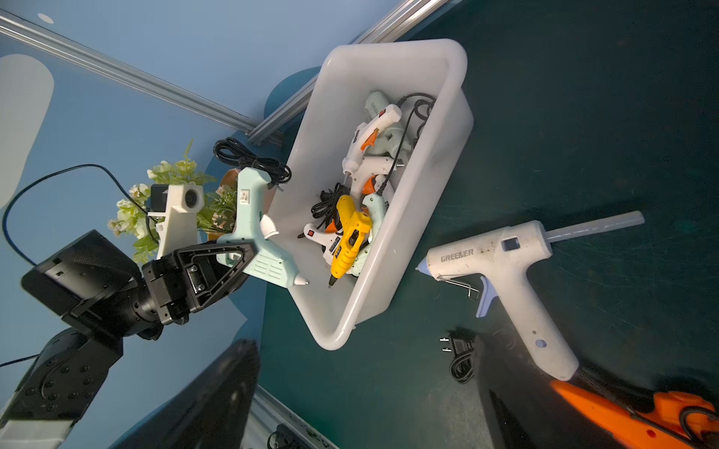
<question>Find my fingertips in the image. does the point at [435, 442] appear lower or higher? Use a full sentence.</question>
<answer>The point at [435, 442] is lower in the image.</answer>
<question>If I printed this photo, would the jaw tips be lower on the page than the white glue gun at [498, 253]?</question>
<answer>Yes.</answer>
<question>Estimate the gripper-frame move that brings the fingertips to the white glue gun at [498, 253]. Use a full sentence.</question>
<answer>The gripper should go 15.8 cm to the right, 8.1 cm down and 17.8 cm forward.</answer>
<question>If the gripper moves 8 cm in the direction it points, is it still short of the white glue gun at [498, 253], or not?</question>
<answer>yes</answer>
